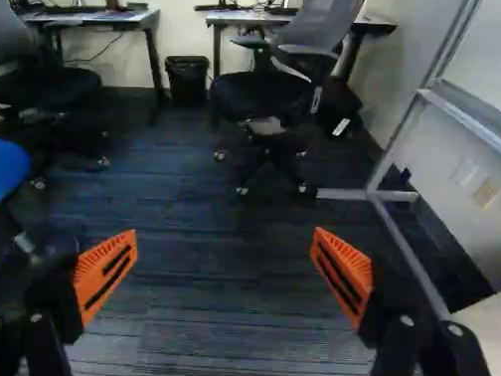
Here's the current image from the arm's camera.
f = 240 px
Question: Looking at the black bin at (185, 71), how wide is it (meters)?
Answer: 0.32

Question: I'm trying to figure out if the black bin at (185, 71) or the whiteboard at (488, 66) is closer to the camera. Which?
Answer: whiteboard

